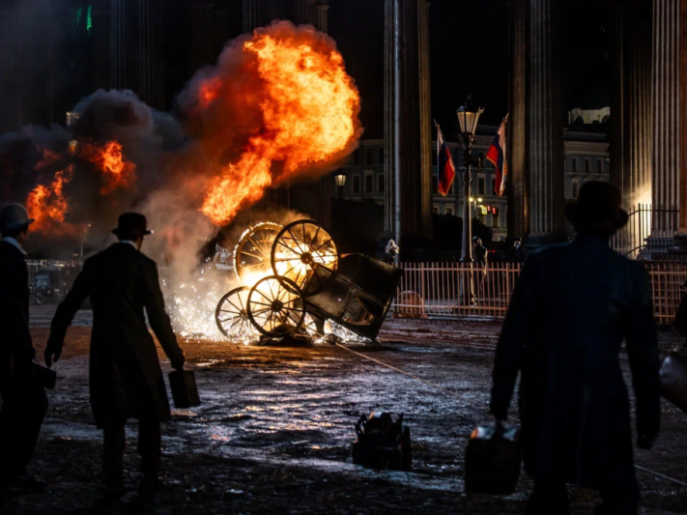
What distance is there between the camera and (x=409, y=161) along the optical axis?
2946cm

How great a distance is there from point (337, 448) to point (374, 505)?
190cm

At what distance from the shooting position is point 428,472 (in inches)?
261

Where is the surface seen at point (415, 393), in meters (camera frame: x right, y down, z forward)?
(0.80, 1.51, 10.44)

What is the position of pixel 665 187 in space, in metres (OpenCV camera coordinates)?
(7.12, -1.54, 20.87)

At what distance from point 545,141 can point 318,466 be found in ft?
76.1

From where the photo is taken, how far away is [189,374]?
5.69 meters

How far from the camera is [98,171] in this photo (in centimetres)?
2085

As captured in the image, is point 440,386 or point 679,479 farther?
point 440,386

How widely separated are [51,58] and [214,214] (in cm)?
3462

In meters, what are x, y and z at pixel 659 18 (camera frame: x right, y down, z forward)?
(6.99, -5.28, 20.87)

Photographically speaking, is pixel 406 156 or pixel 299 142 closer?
pixel 299 142

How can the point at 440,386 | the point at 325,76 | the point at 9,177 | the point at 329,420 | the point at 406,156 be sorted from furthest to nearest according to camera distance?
the point at 406,156
the point at 9,177
the point at 325,76
the point at 440,386
the point at 329,420

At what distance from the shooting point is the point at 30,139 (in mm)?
23832

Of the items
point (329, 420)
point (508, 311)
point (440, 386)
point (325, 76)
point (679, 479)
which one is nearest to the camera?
point (508, 311)

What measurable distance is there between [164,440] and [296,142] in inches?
455

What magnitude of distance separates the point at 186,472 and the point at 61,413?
311 centimetres

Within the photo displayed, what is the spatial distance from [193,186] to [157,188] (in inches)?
43.7

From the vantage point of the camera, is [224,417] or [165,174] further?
[165,174]

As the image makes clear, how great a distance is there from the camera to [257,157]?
1883 cm

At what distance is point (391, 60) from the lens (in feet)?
95.5

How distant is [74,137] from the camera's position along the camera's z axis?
70.8 ft

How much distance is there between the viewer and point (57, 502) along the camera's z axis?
18.2 ft
